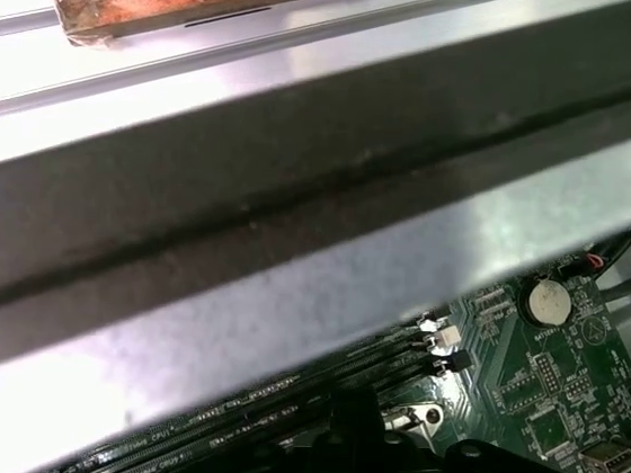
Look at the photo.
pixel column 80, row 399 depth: 2.6 cm
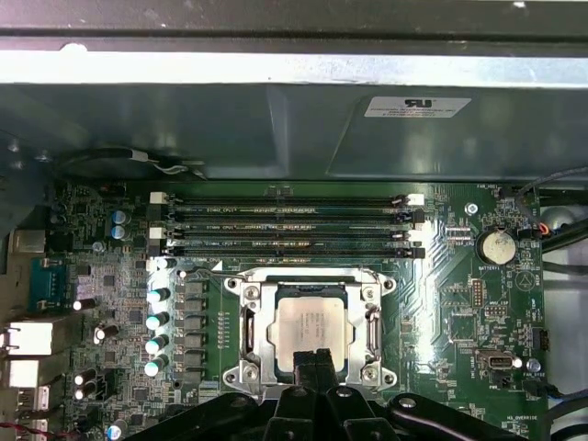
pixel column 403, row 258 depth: 22.2 cm
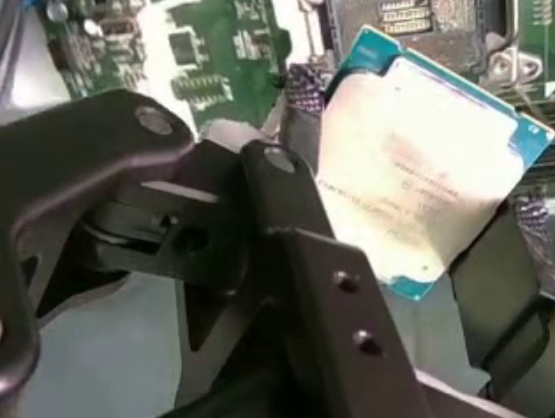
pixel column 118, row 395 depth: 26.4 cm
